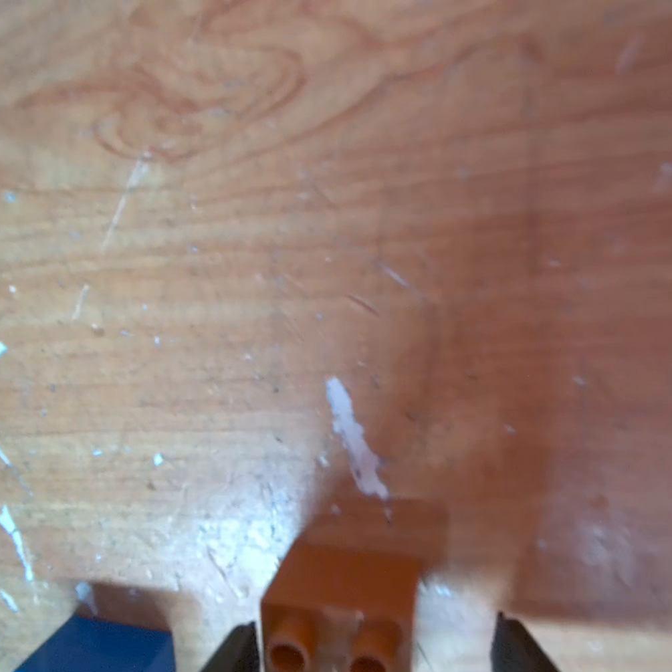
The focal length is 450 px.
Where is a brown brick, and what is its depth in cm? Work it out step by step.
Location: (338, 667)
Endpoints: (263, 644), (411, 655)
Span in pixels = sqrt((411 - 263)^2 + (655 - 644)^2) = 148 px
True span ≈ 2.9 cm
Distance = focal length * true span / span in pixels = 450 * 2.9 / 148 = 8.8 cm
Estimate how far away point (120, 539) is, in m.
0.118
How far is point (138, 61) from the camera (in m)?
0.088
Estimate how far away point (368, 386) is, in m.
0.096
